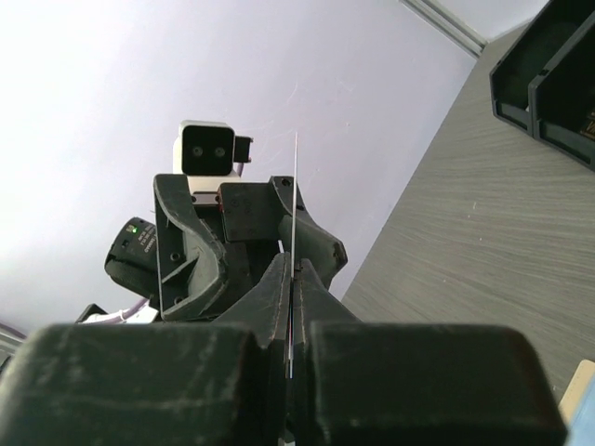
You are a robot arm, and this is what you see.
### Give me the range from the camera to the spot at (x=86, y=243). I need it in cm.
Maybe 70.7 centimetres.

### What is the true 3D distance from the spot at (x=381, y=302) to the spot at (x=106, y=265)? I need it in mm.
approx 436 millimetres

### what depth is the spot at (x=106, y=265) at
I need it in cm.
Maybe 31.1 centimetres.

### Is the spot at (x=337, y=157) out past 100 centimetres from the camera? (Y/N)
N.

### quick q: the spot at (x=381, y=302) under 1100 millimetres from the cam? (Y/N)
Y.

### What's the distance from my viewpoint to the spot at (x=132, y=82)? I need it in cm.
That's 68.7 centimetres.

